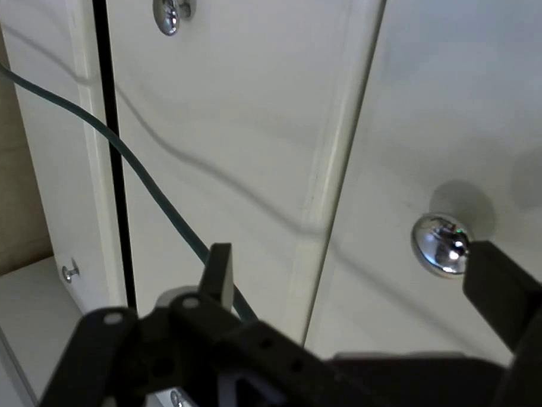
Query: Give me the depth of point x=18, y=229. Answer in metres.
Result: 0.921
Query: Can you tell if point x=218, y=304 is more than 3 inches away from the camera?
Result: yep
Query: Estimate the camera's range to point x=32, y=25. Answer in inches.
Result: 19.3
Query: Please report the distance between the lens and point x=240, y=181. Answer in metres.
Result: 0.317
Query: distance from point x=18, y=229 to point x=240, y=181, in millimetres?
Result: 794
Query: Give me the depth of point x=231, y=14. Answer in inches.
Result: 10.5
